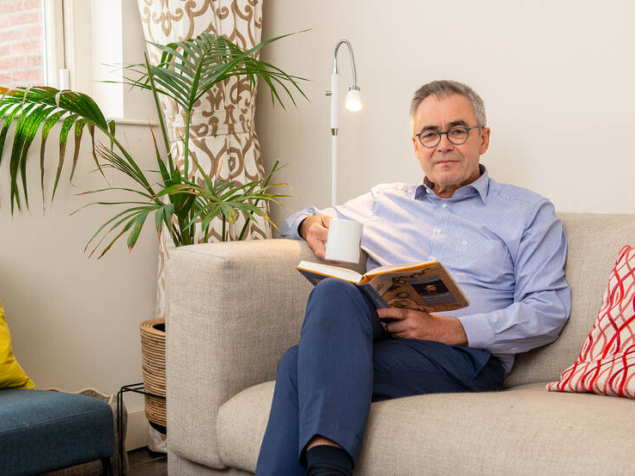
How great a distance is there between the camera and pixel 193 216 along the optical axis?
2159 millimetres

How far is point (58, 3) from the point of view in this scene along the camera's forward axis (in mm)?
2672

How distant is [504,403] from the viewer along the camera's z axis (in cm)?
124

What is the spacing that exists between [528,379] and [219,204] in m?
0.99

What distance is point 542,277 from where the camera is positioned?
163 centimetres

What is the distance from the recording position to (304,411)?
1228 mm

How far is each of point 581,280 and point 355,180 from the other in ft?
3.78

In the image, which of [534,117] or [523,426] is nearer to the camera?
[523,426]

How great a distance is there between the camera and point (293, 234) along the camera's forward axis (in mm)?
2022

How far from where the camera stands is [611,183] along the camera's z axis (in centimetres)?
193

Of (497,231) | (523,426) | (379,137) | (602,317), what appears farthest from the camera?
(379,137)

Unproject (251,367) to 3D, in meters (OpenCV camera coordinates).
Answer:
(-0.16, 0.32, 1.66)

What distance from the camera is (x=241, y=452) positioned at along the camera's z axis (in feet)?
4.93

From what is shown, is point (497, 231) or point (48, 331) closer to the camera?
point (497, 231)

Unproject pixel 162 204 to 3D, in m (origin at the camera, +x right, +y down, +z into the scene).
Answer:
(-0.49, -0.11, 2.11)

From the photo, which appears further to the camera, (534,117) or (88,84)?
(88,84)

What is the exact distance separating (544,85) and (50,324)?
186cm

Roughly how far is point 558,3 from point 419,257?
90cm

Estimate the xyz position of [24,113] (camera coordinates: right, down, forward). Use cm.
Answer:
(-94, -40, 214)

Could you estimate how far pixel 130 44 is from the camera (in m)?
2.66

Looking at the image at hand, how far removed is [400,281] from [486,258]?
41 cm

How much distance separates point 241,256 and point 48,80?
1.51 metres

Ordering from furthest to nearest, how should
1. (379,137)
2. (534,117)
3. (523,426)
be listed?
1. (379,137)
2. (534,117)
3. (523,426)
